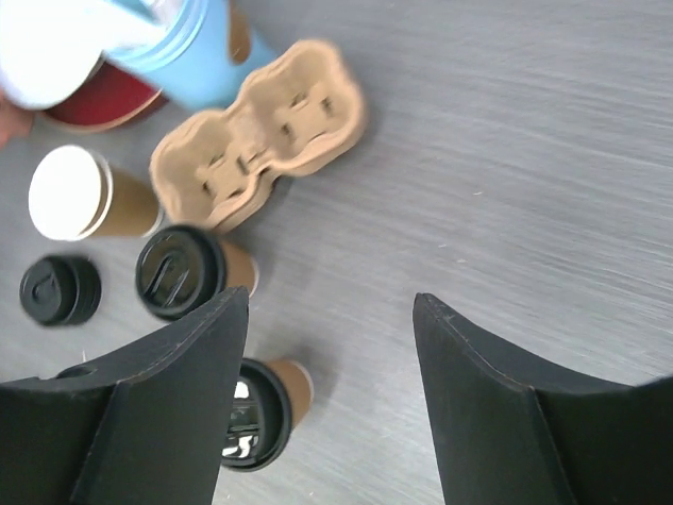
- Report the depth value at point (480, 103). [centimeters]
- 39.2 cm.
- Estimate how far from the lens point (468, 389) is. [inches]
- 3.5 in.
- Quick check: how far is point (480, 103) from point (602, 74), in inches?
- 4.1 in.
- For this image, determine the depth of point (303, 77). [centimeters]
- 40.0 cm.
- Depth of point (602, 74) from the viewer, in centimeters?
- 36.3 cm.
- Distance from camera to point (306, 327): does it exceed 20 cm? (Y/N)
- Y.
